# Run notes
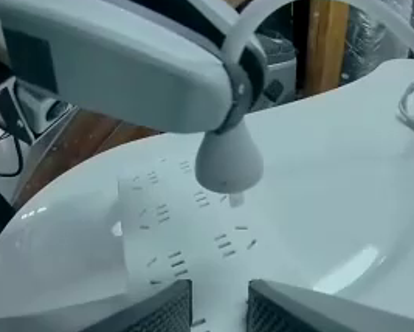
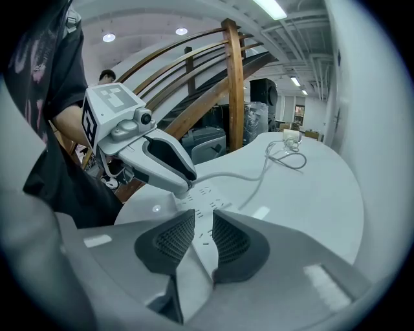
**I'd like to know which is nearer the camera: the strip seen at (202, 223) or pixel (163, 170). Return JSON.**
{"value": "pixel (163, 170)"}

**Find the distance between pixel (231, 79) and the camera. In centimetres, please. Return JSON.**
{"value_cm": 100.2}

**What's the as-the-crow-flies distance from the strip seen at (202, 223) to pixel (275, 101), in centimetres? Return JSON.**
{"value_cm": 296.0}

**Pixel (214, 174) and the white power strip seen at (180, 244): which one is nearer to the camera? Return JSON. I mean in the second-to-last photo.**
{"value": "pixel (214, 174)"}

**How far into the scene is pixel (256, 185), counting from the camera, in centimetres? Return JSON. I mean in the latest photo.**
{"value_cm": 23.1}

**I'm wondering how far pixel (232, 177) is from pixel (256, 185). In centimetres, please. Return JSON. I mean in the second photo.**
{"value_cm": 6.8}

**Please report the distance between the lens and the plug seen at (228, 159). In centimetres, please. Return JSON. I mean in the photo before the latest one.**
{"value_cm": 10.1}

